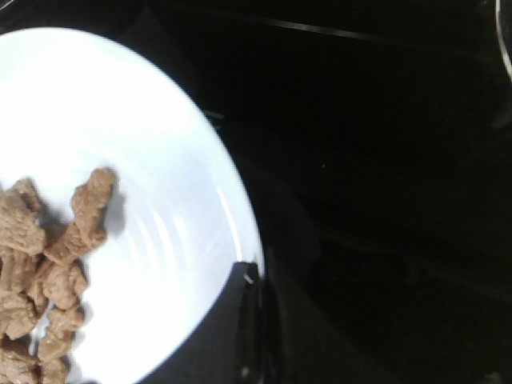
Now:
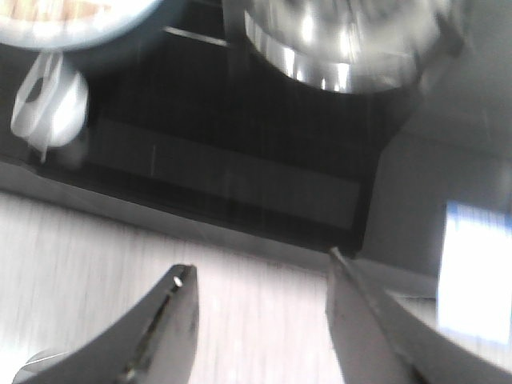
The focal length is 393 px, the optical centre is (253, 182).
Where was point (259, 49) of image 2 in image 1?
out of view
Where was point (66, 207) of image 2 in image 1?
out of view
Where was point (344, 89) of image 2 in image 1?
out of view
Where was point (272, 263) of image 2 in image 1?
out of view
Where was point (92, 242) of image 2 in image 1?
out of view
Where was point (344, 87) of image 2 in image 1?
out of view
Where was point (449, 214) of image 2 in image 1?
out of view
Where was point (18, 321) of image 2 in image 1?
out of view
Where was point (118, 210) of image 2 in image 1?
out of view
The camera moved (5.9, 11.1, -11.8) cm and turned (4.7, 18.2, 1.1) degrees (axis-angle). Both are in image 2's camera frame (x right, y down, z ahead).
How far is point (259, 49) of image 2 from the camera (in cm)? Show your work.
In image 1: out of view, so can't triangulate
Depth by eye ≈ 29.5 cm
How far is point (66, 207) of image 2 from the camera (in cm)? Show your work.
In image 1: out of view, so can't triangulate
Depth by eye ≈ 26.4 cm
